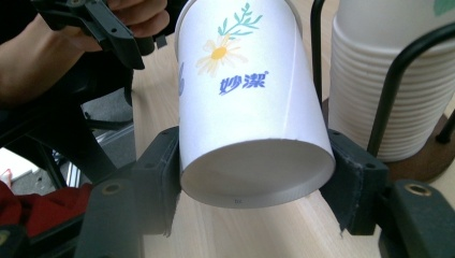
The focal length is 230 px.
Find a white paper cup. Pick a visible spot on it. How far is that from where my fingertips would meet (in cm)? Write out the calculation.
Where the fingertips would meet: at (245, 142), depth ≈ 11.2 cm
White paper cup: at (258, 161), depth ≈ 6.6 cm
Ahead = object depth - fingertip depth = 6.6 - 11.2 = -4.6 cm
Right of the fingertips ≈ 0.0 cm
Down from the fingertips ≈ 0.3 cm
Total distance = sqrt(ahead^2 + right^2 + down^2) = sqrt((-4.6)^2 + 0.0^2 + 0.3^2) = 4.6 cm
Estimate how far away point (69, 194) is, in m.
0.344
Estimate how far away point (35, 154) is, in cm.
107.9
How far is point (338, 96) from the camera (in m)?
0.164
